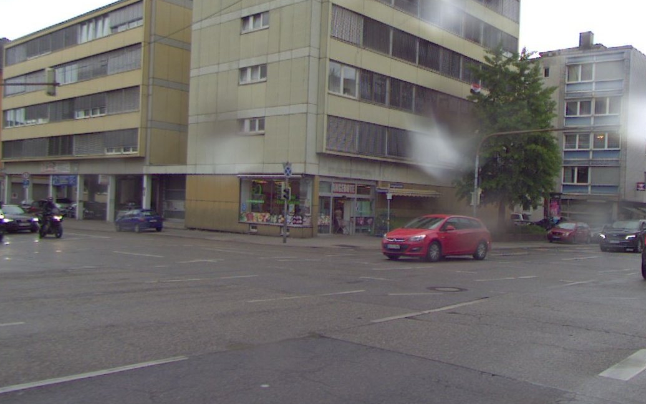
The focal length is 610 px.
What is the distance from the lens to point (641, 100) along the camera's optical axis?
53093 millimetres

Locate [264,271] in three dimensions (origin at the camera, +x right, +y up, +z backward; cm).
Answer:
(-122, -140, -1286)

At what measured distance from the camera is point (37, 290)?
938 cm

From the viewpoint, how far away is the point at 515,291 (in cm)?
1057

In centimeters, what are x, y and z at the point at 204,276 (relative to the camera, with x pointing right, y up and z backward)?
(-226, -137, -1187)

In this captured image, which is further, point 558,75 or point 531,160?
point 558,75

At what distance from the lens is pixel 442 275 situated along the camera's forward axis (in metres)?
13.1

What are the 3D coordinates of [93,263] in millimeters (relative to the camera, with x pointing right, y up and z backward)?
(-5080, -1324, -13839)

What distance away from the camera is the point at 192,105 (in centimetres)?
4056

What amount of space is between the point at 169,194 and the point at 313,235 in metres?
17.0

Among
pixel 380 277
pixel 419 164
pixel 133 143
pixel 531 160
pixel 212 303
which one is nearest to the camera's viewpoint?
pixel 212 303

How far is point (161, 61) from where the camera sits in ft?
148

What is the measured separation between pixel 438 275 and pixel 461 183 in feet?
90.0

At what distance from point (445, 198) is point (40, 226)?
26949 mm

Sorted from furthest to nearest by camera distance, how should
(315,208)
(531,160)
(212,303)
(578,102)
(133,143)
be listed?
1. (578,102)
2. (133,143)
3. (531,160)
4. (315,208)
5. (212,303)

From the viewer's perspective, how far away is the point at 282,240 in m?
29.9

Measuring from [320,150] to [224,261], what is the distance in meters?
19.7

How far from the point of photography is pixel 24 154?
5822 centimetres

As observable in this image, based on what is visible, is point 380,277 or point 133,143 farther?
point 133,143

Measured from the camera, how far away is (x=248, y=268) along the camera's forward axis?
13.5 meters

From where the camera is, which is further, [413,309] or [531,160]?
[531,160]

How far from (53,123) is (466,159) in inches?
1413

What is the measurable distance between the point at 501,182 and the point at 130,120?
1048 inches
